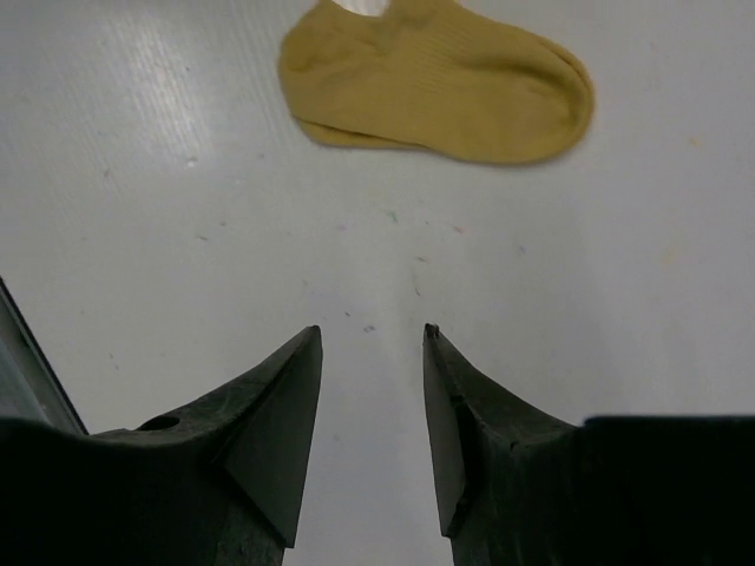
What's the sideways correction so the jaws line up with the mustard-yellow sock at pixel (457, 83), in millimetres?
41 mm to the right

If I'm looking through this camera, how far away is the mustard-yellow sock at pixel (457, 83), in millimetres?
245 mm

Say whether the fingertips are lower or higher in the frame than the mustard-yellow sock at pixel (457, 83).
lower

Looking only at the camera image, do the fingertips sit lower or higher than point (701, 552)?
higher

